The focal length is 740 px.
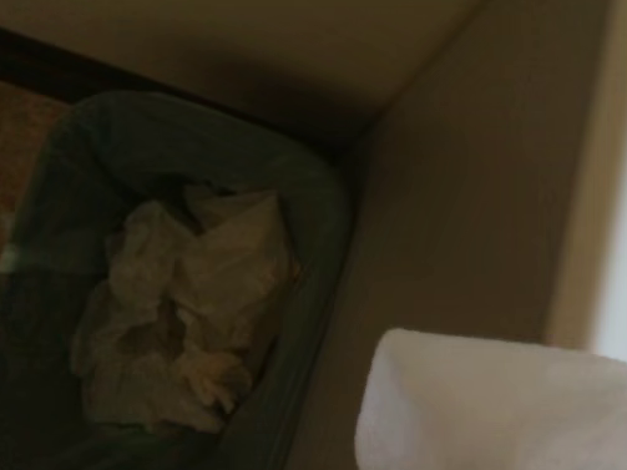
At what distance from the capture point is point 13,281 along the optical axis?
2.049 ft

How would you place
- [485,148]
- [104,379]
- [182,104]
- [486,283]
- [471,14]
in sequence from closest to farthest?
[486,283]
[485,148]
[471,14]
[182,104]
[104,379]

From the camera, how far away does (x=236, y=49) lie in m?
0.69

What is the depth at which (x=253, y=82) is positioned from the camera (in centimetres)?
77.7

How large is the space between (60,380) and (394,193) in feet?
1.51

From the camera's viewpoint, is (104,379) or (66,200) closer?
(66,200)

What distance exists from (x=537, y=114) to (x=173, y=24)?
0.49 meters

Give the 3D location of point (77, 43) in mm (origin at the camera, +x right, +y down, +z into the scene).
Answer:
(-266, -217, 865)

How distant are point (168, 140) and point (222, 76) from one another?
6.78 inches

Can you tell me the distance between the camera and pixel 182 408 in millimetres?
799

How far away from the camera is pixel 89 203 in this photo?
0.72 metres

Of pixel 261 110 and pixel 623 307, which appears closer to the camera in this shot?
pixel 623 307

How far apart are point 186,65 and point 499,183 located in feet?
1.89

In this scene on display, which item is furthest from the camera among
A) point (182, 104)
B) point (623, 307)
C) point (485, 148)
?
point (182, 104)

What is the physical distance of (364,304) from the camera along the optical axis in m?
0.52

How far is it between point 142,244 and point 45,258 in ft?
0.40

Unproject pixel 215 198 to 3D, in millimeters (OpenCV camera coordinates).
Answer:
(-110, -40, 842)

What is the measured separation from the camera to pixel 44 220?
2.121ft

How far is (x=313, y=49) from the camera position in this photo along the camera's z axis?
2.044ft

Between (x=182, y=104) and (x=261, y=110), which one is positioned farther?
(x=261, y=110)

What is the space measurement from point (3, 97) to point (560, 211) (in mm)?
928

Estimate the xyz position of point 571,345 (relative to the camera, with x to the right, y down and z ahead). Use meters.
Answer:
(0.069, 0.030, 0.197)

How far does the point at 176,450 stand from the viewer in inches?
30.60
